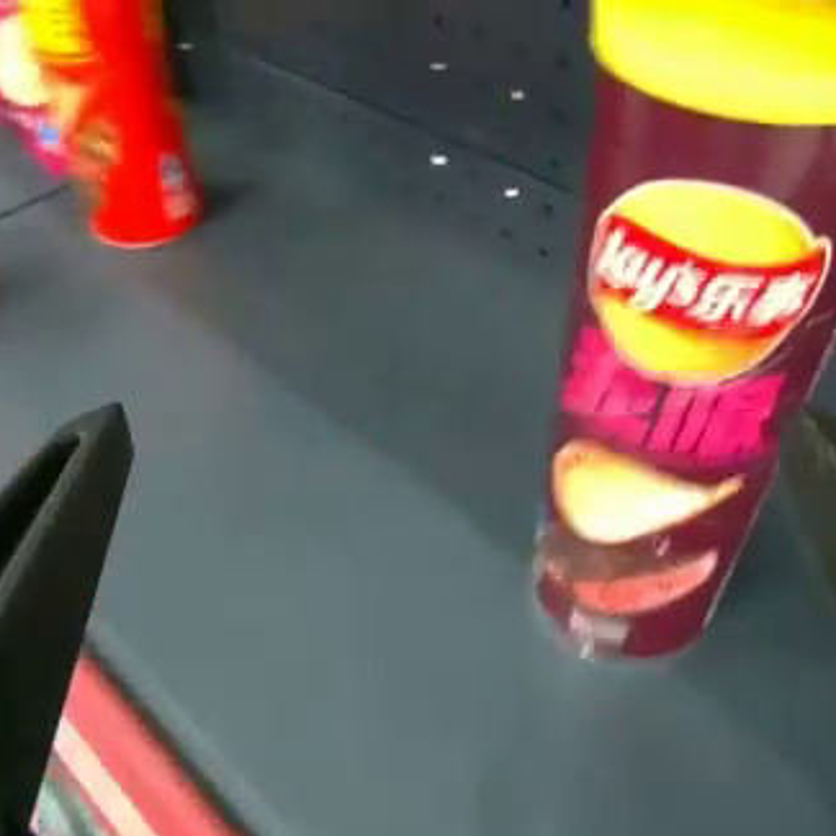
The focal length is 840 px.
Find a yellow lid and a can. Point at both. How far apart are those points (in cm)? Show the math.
Yellow lid: pixel (780, 63), depth ≈ 13.0 cm
Can: pixel (99, 39), depth ≈ 37.8 cm
Offset in the image plane ≈ 23.1 cm
Depth offset = 37.8 − 13.0 = 24.8 cm
Straight-line distance = √(offset in the image plane² + depth offset²) = √(23.1² + 24.8²) = 33.9 cm
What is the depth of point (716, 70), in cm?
13.2
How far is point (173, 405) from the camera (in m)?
0.379
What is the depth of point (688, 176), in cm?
14.7
